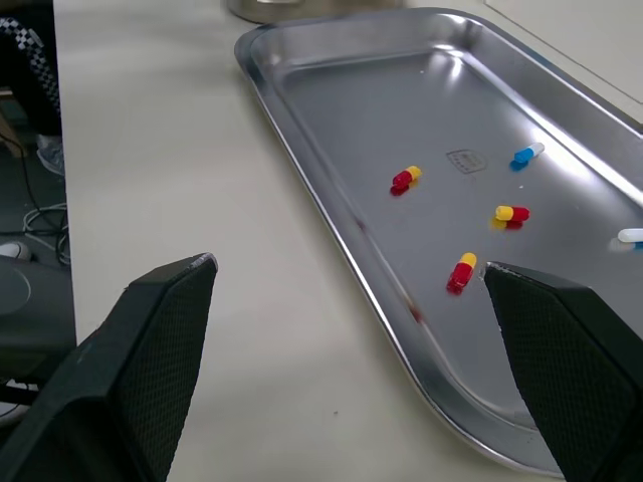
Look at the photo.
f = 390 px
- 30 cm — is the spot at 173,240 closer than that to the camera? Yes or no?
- Yes
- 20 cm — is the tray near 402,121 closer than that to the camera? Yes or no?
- No
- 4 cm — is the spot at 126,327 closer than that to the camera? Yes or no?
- No
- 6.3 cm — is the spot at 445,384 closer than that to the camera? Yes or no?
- No
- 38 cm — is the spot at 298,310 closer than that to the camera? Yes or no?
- Yes
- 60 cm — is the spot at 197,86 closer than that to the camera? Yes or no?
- Yes
